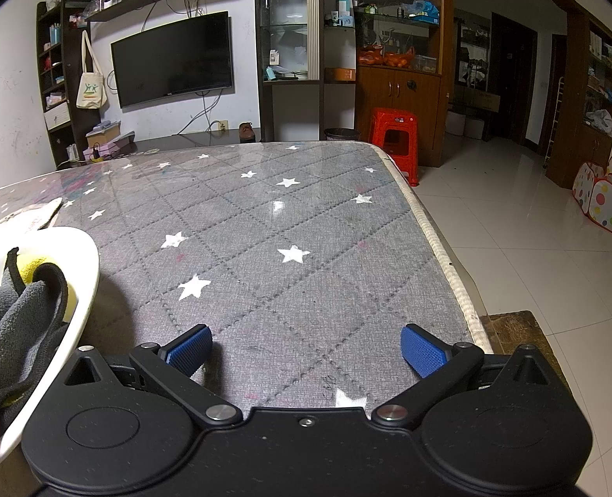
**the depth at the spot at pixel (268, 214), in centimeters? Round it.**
26 cm

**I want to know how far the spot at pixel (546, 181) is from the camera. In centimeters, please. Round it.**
231 cm

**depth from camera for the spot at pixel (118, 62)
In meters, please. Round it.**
1.65 m

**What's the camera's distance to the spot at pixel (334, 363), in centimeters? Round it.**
14 cm

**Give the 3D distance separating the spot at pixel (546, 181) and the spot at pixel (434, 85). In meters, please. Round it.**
1.78 m

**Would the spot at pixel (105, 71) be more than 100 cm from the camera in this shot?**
yes

